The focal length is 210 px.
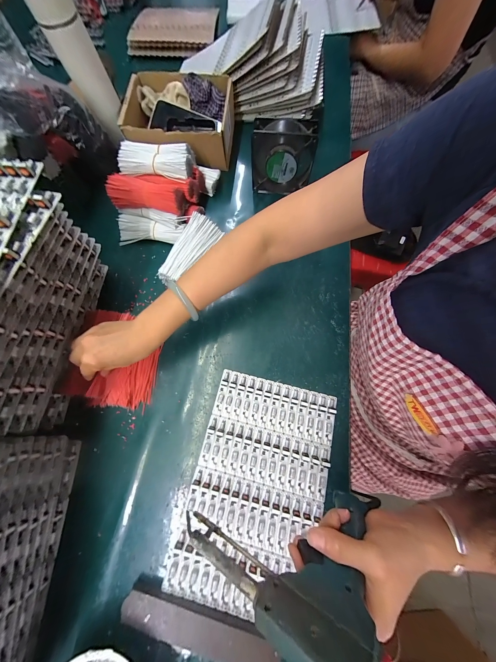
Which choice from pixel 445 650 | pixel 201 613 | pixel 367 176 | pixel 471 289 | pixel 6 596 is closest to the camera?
pixel 471 289

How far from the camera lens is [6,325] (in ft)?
0.759

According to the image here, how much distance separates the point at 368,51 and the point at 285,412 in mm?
1113

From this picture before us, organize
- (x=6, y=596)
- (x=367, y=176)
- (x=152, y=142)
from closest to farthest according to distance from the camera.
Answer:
1. (x=367, y=176)
2. (x=6, y=596)
3. (x=152, y=142)

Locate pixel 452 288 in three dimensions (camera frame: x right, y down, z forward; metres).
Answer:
(0.175, -0.036, 0.179)

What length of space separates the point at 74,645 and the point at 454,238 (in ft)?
2.021

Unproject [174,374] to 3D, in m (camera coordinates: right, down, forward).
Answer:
(-0.128, 0.077, 0.366)

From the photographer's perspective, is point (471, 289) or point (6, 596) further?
point (6, 596)

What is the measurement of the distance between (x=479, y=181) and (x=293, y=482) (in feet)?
1.279

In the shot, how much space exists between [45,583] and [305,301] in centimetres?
56.2

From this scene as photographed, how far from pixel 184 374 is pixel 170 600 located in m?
0.290

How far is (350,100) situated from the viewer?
741 mm

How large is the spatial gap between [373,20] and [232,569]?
149.1 cm

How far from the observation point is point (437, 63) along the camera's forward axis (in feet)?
2.150

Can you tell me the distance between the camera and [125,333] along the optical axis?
287mm

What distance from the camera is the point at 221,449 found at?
32.7 centimetres

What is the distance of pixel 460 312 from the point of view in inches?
7.04

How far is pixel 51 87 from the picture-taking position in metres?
0.325

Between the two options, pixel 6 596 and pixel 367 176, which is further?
pixel 6 596

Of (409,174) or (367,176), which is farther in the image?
(367,176)

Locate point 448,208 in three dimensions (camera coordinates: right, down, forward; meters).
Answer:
(0.167, -0.103, 0.174)

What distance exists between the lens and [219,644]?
0.258 meters

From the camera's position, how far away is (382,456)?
384mm
